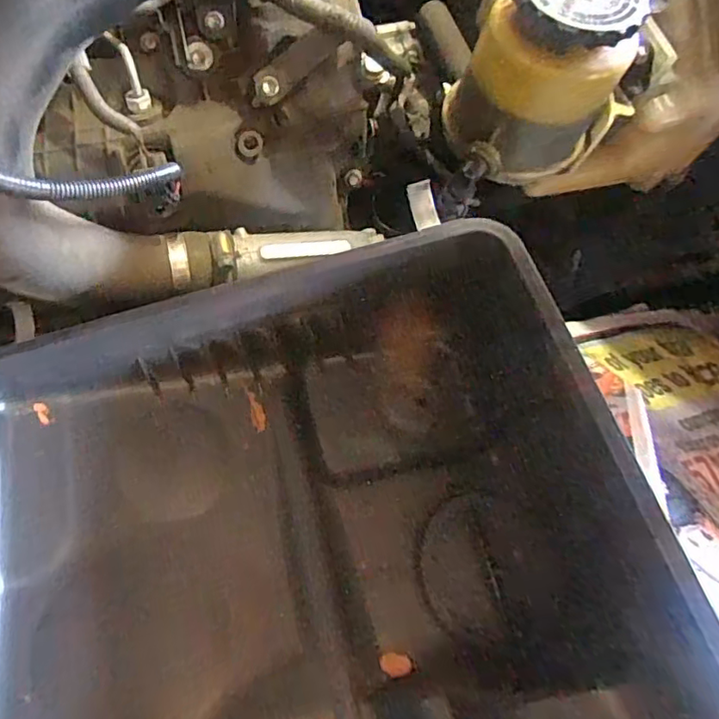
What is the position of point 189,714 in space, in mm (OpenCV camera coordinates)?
(-87, 165, 317)

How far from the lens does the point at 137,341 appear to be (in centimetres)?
31.8

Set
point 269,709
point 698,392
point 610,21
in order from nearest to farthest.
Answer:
point 610,21 < point 269,709 < point 698,392

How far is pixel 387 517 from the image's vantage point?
37.6cm

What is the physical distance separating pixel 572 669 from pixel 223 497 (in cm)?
19.0

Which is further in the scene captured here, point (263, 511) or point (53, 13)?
point (263, 511)

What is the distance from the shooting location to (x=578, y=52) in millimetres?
291

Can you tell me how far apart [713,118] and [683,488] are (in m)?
0.22

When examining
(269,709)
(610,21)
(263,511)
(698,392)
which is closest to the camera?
(610,21)

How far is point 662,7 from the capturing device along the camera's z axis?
13.84 inches

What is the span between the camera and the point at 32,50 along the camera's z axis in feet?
0.74

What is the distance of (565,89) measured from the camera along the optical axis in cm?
30.9

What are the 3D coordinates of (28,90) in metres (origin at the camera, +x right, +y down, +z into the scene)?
(-0.154, -0.125, 0.233)

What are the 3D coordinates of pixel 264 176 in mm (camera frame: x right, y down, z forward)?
(-72, -137, 408)

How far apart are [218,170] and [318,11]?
127 mm

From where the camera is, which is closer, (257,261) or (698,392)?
(257,261)

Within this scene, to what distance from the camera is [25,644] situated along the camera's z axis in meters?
0.30

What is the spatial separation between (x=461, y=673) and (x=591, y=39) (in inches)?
12.57

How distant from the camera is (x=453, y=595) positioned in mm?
356

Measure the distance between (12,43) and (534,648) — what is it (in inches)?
14.90

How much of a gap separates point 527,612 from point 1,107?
35.7 centimetres

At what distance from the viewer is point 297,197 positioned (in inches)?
16.89

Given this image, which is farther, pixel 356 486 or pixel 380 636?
pixel 356 486
